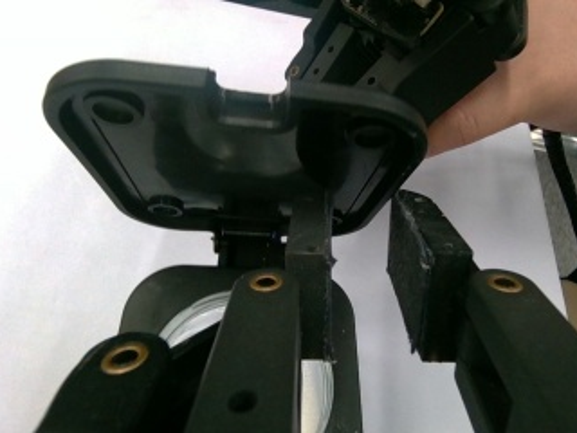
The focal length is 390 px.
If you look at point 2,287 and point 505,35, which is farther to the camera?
point 2,287

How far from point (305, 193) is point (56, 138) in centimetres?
21.6

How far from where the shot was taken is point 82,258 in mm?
216

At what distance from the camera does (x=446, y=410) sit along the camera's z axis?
7.63 inches

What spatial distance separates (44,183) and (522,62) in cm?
24.7

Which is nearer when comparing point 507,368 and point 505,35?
point 507,368

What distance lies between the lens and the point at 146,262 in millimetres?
218

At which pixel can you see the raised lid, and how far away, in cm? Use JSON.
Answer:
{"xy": [237, 143], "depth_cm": 7.6}

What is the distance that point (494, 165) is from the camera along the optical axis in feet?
0.90

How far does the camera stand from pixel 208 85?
0.07 m

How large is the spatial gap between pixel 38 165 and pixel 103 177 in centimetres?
19.0

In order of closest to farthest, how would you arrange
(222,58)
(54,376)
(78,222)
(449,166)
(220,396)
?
(220,396), (54,376), (78,222), (449,166), (222,58)

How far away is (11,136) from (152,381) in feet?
0.83

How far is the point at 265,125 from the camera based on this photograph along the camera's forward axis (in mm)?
71

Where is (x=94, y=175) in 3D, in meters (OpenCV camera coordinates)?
(-0.040, -0.008, 0.085)

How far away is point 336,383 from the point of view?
103 mm

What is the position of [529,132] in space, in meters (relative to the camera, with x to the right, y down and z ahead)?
(0.189, -0.066, 0.291)

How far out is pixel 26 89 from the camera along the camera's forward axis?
26.5cm
